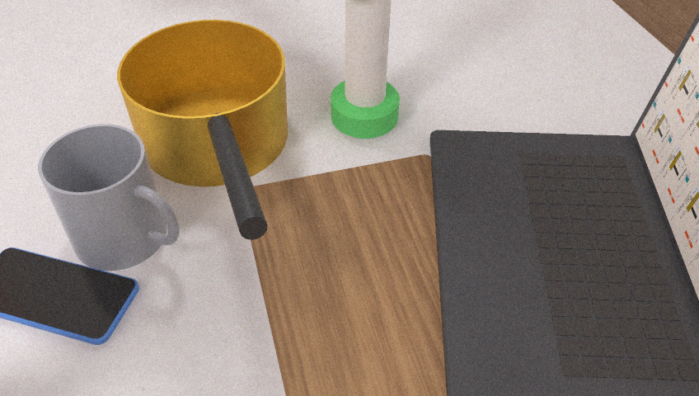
Kindly provide the distance between the laptop at pixel (574, 253) and the pot at pixel (205, 86).
=> Around 46.1 cm.
Has the spot at pixel (210, 75) got more than 200 cm of space between it and the camera?
=> No.
Guess how far the pot at pixel (205, 86) is from the lens.
=> Around 80.6 cm.
For this image, determine the depth of the laptop at pixel (574, 253).
=> Around 63.0 cm.
